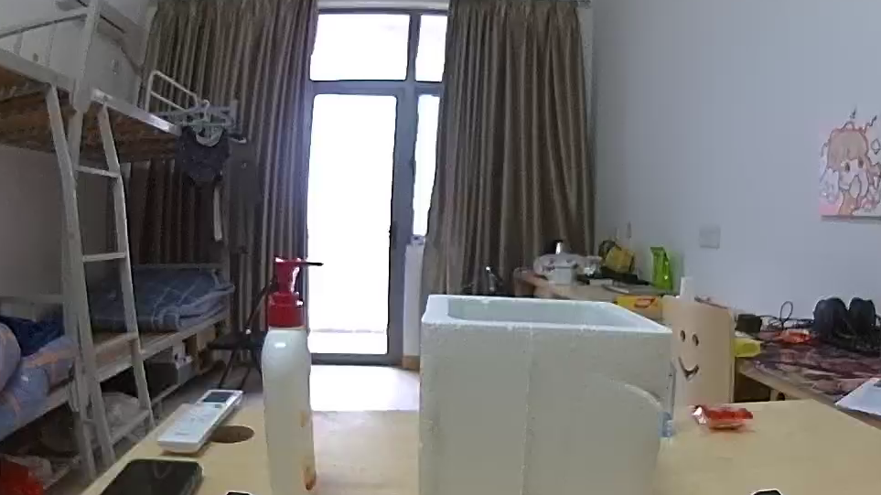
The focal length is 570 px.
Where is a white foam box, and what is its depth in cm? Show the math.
Position in the image: (536, 416)
Edges: (420, 414), (664, 424)
Apparent span = √((664 − 420)² + (424 − 414)²) = 244 px
Actual span ≈ 17.9 cm
Depth = focal length × actual span ÷ apparent span = 570 × 17.9 ÷ 244 = 41.8 cm
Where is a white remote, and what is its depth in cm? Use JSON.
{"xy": [200, 416], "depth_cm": 56.0}
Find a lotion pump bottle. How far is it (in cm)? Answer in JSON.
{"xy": [288, 416], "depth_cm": 40.8}
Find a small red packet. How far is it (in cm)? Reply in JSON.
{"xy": [720, 416], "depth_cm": 66.5}
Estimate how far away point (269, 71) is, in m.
3.43
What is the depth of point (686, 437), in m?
0.65
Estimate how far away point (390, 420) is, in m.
0.66
